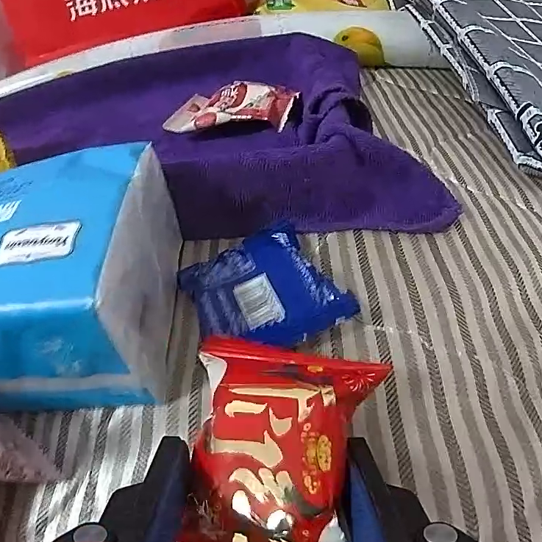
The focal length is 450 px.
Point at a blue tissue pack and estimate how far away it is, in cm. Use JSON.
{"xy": [262, 293], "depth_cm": 15.4}
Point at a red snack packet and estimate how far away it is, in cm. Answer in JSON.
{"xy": [262, 529], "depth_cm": 9.6}
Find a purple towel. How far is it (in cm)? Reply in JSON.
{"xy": [323, 173], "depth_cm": 17.4}
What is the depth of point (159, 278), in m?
0.155
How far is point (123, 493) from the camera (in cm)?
8.8
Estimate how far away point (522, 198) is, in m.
0.199
